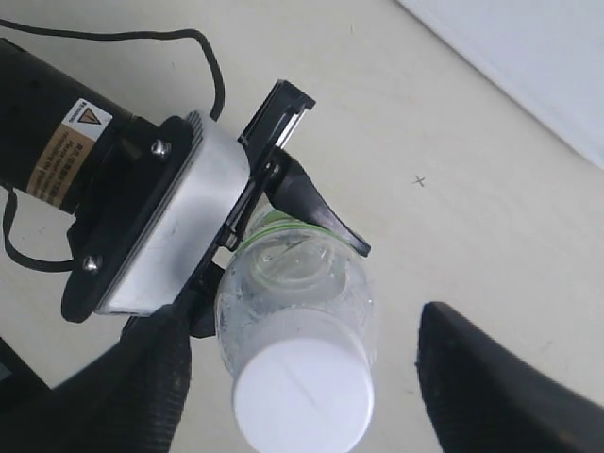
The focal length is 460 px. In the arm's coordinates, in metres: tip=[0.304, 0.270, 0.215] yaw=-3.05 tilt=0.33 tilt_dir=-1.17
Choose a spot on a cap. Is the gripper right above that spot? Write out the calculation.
Cap: at (302, 391)
Going straight down, the gripper lands at: (310, 322)
Offset right in the image ~ -0.001 m
Offset up in the image ~ -0.018 m
Image right, in the arm's axes = (cos(yaw), sin(yaw)) = (cos(-3.05), sin(-3.05)) = (-0.996, -0.091)
Image up, in the arm's axes = (-sin(yaw), cos(yaw)) = (0.091, -0.996)
Move = offset right * image right + offset up * image up = -0.001 * (-0.996, -0.091) + (-0.018) * (0.091, -0.996) = (-0.001, 0.018) m
New position = tip + move = (0.304, 0.270) + (-0.001, 0.018) = (0.303, 0.288) m
Length of the move = sqrt((-0.001)**2 + 0.018**2) = 0.018 m
Lined up (within 0.02 m)? 0.018 < 0.02, so yes
